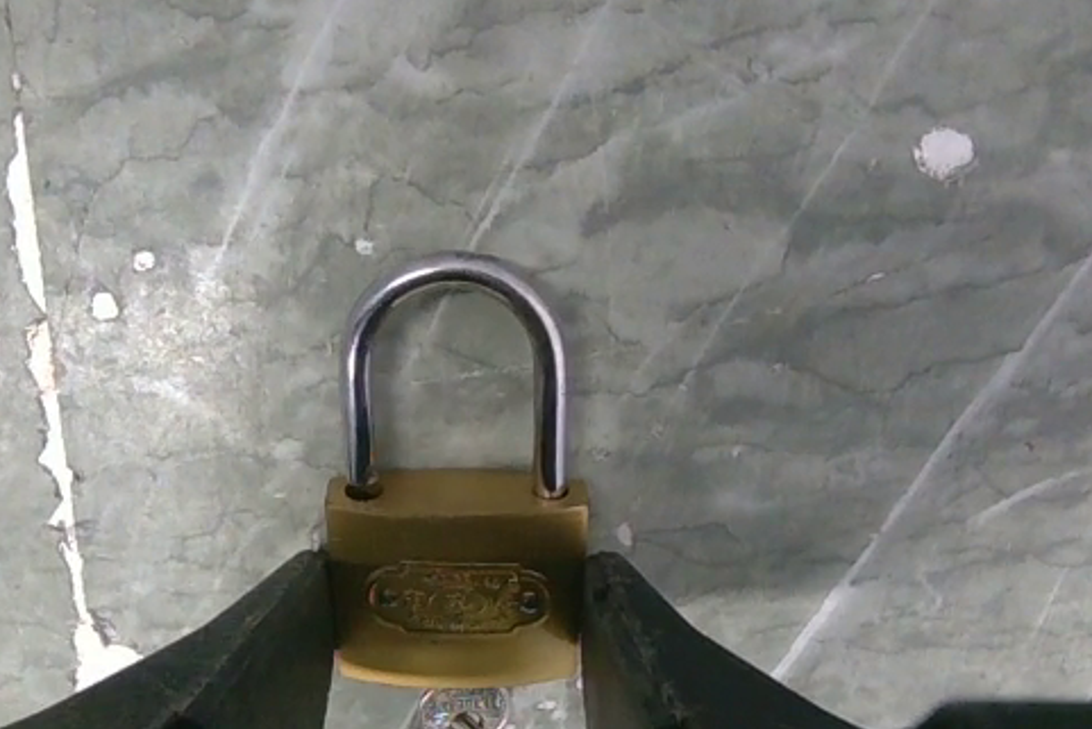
Input: Length of the padlock at [455, 543] (longest side)?
Output: End to end, the padlock at [455, 543] spans about 6.2 centimeters.
